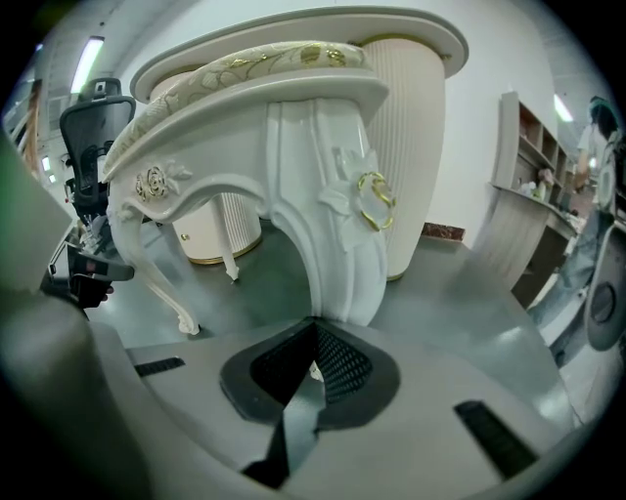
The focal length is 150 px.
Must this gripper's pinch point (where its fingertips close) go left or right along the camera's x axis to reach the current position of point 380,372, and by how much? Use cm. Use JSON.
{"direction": "right", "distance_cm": 3.4}

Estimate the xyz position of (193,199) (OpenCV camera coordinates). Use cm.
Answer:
(-9.1, -3.6, 8.9)

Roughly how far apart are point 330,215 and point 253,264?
497 millimetres

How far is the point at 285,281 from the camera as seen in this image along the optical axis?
1.471 feet

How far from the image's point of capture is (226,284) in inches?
17.11

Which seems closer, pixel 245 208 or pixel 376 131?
pixel 376 131

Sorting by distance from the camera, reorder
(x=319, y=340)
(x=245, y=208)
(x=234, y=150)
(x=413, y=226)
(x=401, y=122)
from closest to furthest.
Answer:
(x=234, y=150)
(x=319, y=340)
(x=401, y=122)
(x=413, y=226)
(x=245, y=208)

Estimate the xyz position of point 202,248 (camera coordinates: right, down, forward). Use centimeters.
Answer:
(-42.1, 0.4, 47.8)

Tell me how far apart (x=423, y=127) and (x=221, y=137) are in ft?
1.352

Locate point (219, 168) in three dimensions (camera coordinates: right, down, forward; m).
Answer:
(-0.059, -0.049, 0.075)

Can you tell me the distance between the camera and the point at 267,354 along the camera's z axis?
63 millimetres

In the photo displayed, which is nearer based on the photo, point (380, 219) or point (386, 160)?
point (380, 219)

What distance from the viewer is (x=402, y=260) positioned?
1.438 ft

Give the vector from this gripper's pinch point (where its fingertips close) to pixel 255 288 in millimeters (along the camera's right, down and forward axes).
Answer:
(-175, 74, 320)

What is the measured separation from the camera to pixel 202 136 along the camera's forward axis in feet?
0.210

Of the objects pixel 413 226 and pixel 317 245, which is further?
pixel 413 226

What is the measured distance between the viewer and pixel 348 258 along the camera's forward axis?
88 mm

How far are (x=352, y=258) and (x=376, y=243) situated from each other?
0.019 m

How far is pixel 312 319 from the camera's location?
10.2 centimetres

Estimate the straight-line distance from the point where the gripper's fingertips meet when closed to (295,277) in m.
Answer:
0.362

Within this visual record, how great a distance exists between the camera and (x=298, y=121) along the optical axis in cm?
7.1

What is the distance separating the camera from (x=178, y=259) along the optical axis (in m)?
0.536

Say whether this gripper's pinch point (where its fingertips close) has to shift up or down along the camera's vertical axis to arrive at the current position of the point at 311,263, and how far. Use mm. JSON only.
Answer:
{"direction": "up", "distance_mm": 43}

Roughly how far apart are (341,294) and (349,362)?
0.043 m

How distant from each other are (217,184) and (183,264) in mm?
674

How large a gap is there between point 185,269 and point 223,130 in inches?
26.05

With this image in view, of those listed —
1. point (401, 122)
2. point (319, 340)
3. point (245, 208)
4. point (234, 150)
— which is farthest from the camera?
point (245, 208)
